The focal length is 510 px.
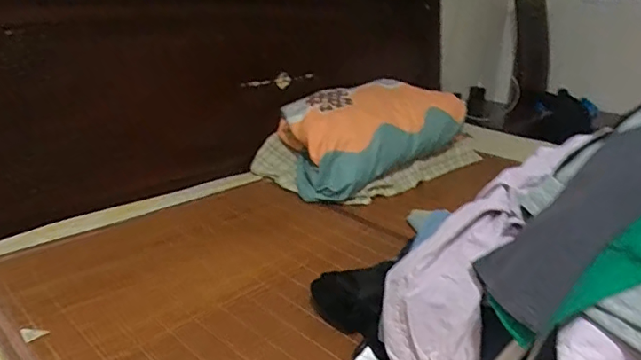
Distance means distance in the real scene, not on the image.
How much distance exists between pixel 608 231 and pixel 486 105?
1.988 m

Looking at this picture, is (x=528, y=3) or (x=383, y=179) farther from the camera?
(x=528, y=3)

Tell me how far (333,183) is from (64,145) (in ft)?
1.973

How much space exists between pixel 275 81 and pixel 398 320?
989mm

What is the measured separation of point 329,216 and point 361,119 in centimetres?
28.2

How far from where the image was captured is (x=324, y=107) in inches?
53.56

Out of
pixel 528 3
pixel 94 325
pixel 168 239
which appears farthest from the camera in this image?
pixel 528 3

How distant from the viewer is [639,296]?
422 millimetres

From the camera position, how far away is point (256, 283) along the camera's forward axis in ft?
3.077

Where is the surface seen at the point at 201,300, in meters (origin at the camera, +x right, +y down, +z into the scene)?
(-0.210, 0.211, 0.891)

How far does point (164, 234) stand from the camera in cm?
106.2

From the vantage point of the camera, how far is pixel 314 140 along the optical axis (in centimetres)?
131.0

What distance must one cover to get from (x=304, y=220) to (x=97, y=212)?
48.3 centimetres

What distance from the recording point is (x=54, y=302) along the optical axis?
2.858 ft

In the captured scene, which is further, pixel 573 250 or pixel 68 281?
pixel 68 281

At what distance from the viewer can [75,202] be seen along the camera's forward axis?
1159 mm

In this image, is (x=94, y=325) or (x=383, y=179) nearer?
(x=94, y=325)

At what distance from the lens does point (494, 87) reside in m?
2.719

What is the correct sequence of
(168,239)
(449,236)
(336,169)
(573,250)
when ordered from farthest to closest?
(336,169), (168,239), (449,236), (573,250)

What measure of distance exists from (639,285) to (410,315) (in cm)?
27.4

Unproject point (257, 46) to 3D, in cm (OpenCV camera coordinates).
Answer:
(-17.4, -37.1, 140.9)

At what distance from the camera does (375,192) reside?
1.356 m

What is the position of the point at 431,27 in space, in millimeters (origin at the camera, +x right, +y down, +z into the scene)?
(432, -593, 1965)
